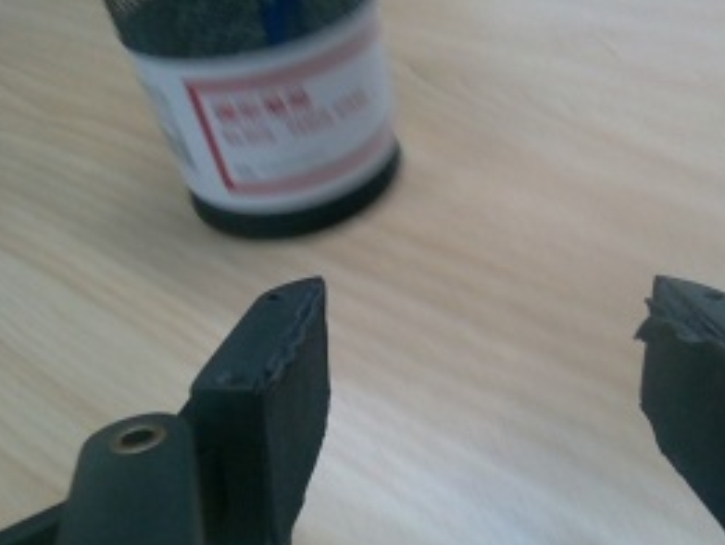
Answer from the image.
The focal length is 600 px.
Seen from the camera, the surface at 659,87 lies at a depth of 0.249 m.
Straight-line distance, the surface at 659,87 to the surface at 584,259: 0.113 m.
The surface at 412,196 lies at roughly 0.225 m from the camera.
